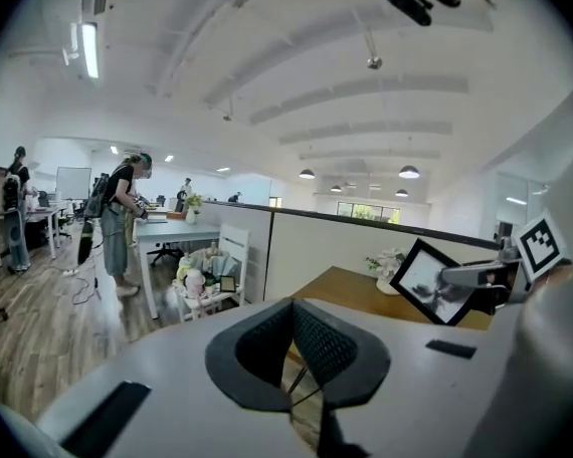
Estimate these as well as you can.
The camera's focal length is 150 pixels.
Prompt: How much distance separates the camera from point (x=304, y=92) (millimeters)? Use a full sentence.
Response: Point (x=304, y=92) is at a depth of 2615 mm.

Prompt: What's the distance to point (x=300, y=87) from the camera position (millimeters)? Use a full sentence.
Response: Seen from the camera, point (x=300, y=87) lies at a depth of 2467 mm.

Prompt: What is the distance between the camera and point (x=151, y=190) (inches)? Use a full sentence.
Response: Point (x=151, y=190) appears at a camera distance of 146.3 in.

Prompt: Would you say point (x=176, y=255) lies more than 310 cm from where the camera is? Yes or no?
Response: No

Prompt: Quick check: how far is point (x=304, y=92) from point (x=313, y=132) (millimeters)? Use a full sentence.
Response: From point (x=304, y=92) to point (x=313, y=132) it is 1514 mm.

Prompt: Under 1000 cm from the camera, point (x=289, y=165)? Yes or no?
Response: Yes

